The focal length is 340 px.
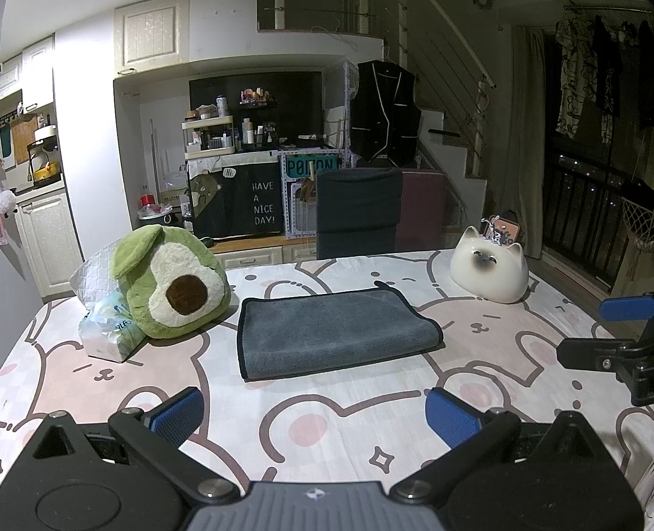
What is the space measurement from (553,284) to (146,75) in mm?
3274

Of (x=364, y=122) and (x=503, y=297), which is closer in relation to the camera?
(x=503, y=297)

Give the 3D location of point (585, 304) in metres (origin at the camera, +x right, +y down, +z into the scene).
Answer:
(1.966, 0.210, 1.985)

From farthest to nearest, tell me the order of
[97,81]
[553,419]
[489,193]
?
[489,193] > [97,81] > [553,419]

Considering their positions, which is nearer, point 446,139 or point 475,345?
point 475,345

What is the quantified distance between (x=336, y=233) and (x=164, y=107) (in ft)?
5.699

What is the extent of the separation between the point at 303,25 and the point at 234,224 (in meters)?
1.421

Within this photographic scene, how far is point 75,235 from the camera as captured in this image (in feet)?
6.048

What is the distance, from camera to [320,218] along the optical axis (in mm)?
1356

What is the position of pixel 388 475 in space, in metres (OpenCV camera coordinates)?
(0.066, 0.215, 0.296)

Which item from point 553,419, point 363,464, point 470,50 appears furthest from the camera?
point 470,50

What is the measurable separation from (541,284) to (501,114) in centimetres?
263.9

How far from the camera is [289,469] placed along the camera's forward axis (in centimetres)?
30.3

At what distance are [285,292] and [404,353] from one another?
27.1cm

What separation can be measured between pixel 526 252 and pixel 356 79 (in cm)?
217.0

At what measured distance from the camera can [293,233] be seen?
229.9 cm

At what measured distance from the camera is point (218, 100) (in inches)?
75.65

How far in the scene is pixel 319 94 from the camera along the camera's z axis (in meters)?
2.310

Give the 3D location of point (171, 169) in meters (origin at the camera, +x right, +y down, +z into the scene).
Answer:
(-1.146, -0.755, 2.263)

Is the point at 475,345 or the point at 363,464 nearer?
the point at 363,464

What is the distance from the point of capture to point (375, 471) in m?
0.300

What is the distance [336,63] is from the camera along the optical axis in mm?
2000

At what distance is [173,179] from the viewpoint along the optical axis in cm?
230.3
